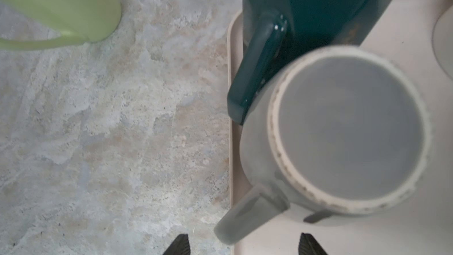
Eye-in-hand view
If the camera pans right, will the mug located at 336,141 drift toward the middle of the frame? yes
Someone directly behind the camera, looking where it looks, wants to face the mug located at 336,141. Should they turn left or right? right
